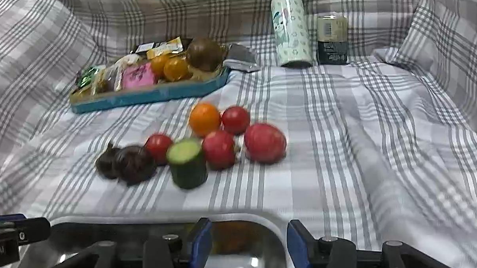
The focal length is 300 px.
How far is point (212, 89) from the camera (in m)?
0.46
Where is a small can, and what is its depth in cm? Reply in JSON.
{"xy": [332, 28], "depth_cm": 49.1}
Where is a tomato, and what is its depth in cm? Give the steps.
Pixel: (235, 119)
Opposite edges: (221, 120), (250, 120)
Size in pixels = 250 - 221 = 29 px
True size ≈ 3.4 cm
Distance from the camera = focal length × true size / size in pixels = 300 × 3.4 / 29 = 35.2 cm
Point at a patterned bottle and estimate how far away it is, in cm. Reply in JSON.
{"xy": [290, 33], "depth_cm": 50.2}
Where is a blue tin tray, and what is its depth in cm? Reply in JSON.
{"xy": [161, 92], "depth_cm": 45.1}
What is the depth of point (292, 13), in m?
0.51
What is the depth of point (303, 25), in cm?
50.9
